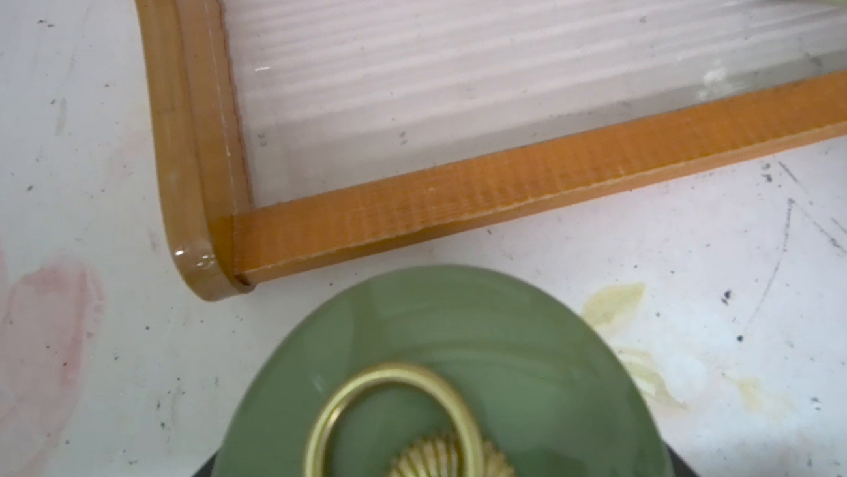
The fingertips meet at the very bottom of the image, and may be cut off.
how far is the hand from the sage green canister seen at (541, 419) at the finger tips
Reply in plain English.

The separation between the fingertips and the sage green canister seen at (541, 419) measures 1.5 inches.

